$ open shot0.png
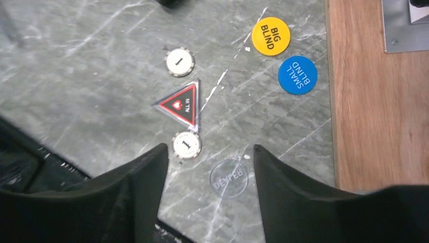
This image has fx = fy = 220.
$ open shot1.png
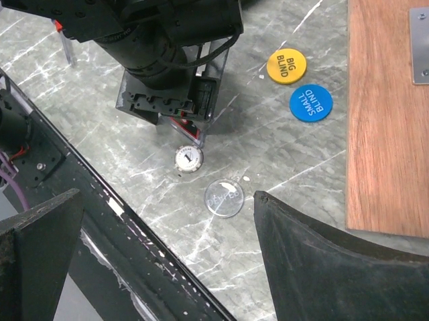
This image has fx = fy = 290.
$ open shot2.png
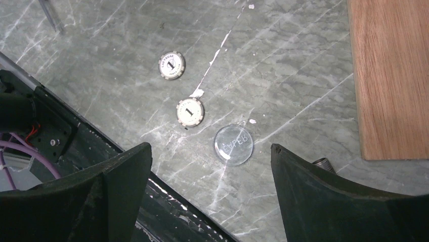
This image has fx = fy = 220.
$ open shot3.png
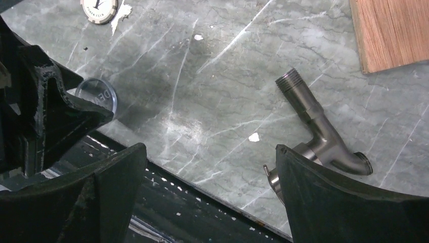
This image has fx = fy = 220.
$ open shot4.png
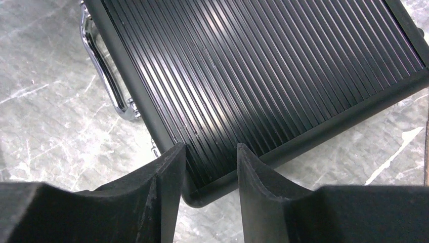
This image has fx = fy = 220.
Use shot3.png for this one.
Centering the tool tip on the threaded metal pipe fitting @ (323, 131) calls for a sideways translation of four inches right.
